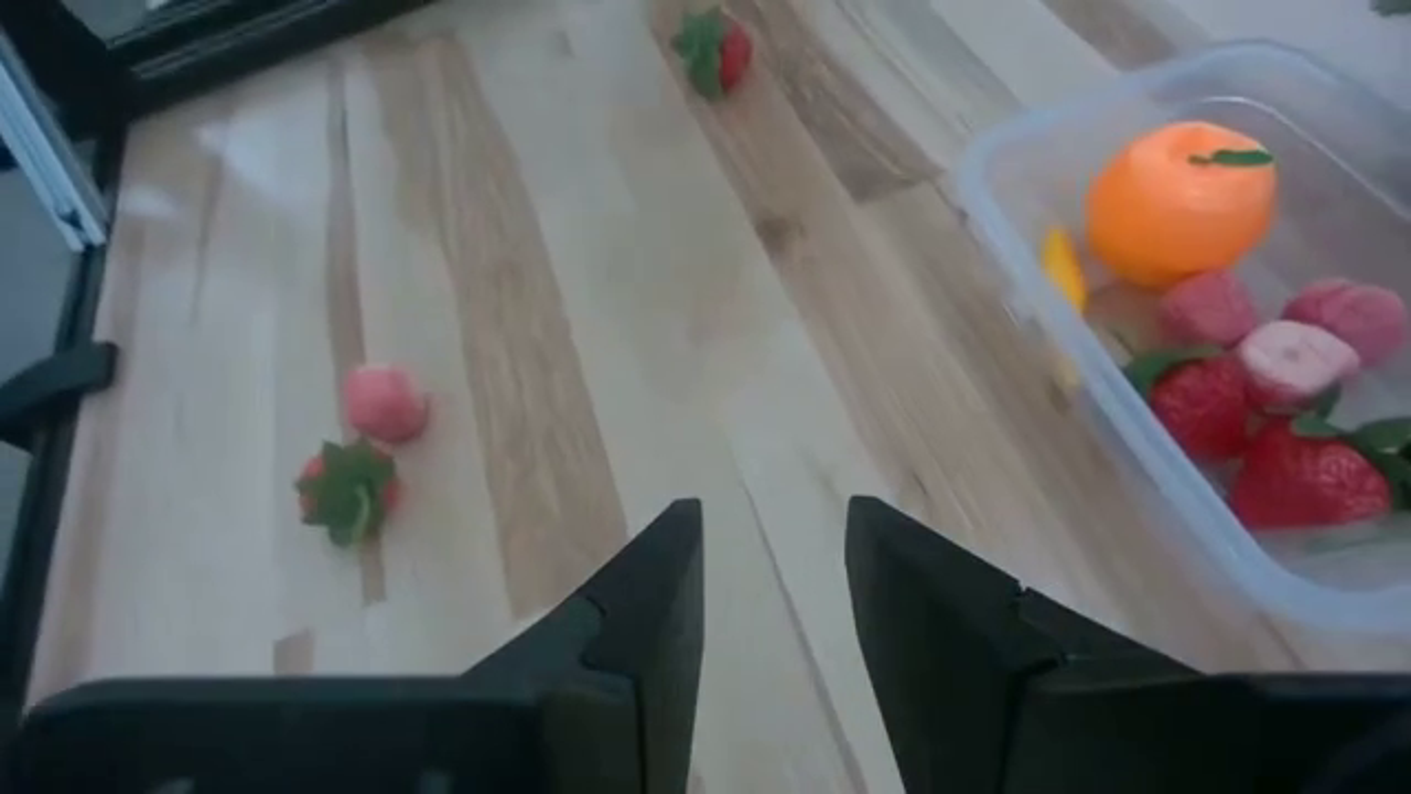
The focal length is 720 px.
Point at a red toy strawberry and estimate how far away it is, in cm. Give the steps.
Location: (349, 486)
Opposite edges: (308, 461), (385, 515)
Size in pixels = √((385 - 308)² + (515 - 461)²) = 94 px
Real size ≈ 3.3 cm
Distance from the camera = focal length × real size / size in pixels = 720 × 3.3 / 94 = 25.3 cm
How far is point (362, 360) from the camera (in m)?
0.313
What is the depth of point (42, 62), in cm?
40.1
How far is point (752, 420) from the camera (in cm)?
26.2
